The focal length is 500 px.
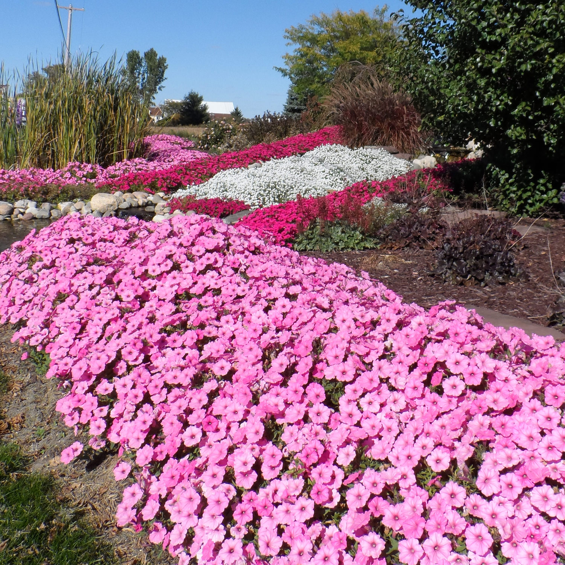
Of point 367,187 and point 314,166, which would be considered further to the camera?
point 314,166

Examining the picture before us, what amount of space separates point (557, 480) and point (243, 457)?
114 cm

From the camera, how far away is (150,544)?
7.66 feet

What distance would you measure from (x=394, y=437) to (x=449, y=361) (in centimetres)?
39

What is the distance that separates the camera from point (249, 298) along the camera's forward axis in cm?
286

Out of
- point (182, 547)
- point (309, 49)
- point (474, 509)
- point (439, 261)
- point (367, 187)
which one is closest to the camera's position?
point (474, 509)

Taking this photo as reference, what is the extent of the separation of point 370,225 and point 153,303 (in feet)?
11.7

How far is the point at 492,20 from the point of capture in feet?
19.4

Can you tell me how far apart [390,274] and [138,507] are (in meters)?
3.38

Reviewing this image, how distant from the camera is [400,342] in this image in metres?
2.23

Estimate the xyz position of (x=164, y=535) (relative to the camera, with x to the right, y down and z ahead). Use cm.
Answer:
(-49, 105, 210)

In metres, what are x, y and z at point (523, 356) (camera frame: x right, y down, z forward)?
(1.06, 0.33, 2.21)

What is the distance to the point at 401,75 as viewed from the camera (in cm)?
764

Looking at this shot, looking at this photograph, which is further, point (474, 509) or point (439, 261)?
point (439, 261)

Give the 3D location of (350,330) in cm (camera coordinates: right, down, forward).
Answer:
(32, 23, 239)

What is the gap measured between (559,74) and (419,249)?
2419 mm

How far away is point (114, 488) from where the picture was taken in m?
2.68

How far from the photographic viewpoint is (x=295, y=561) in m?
1.78

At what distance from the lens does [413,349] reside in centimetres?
225

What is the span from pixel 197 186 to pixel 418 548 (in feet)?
32.0

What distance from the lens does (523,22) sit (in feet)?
19.3

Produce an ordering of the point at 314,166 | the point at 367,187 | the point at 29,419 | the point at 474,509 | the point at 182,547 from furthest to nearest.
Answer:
the point at 314,166, the point at 367,187, the point at 29,419, the point at 182,547, the point at 474,509
